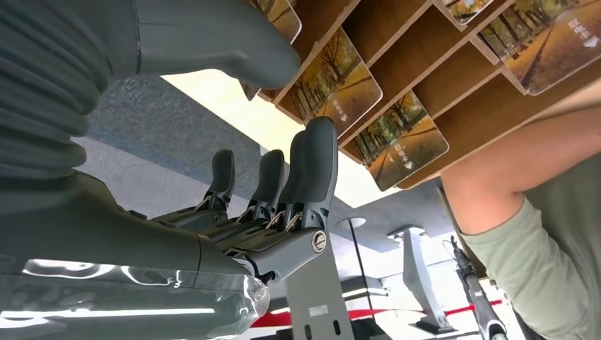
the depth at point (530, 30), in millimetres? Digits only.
134

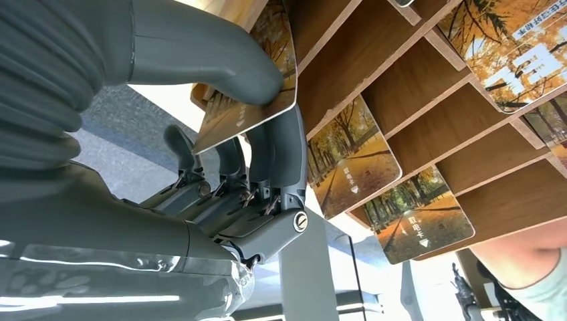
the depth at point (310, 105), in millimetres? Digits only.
143

